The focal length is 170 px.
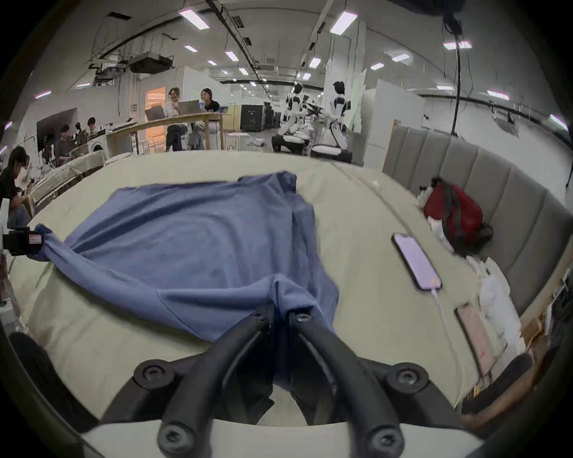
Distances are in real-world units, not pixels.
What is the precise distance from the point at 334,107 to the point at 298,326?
3.02 meters

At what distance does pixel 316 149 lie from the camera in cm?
266.9

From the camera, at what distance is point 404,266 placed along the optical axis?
0.951 feet

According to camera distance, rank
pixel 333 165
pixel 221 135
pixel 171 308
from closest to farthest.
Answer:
pixel 171 308 → pixel 333 165 → pixel 221 135

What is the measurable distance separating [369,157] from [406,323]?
10.254 feet

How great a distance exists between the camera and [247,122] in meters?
6.71

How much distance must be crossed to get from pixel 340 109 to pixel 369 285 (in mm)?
2841

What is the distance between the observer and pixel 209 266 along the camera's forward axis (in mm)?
235

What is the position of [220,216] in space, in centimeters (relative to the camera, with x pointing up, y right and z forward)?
(2.6, -13.7, 34.2)

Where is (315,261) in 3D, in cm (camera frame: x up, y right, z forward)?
(-5.2, 4.6, 26.6)

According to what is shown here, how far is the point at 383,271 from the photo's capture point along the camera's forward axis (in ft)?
0.90

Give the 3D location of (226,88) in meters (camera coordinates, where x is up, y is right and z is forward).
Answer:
(6.328, -2.704, 5.738)

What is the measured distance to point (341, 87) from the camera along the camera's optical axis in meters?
2.08

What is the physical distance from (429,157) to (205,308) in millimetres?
953

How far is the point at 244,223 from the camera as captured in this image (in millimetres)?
333

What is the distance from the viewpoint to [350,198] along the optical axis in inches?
20.15

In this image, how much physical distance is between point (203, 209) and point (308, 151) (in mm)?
3686

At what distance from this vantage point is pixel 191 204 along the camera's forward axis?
36.3 centimetres

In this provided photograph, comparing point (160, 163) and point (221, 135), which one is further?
point (221, 135)

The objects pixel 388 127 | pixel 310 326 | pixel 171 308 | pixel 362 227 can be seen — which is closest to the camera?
pixel 310 326

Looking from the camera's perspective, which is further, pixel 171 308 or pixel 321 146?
pixel 321 146

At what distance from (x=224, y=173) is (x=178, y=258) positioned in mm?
428

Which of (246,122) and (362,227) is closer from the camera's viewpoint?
(362,227)
